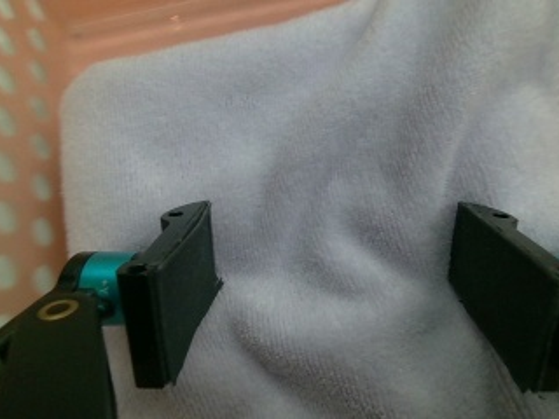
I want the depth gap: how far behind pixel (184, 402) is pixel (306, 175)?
2.0 cm
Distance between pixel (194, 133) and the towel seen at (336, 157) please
4.7 cm
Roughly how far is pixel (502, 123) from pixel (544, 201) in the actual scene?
2.5 cm
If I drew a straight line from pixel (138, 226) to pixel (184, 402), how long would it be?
4.9 cm
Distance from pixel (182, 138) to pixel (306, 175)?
4.3 cm
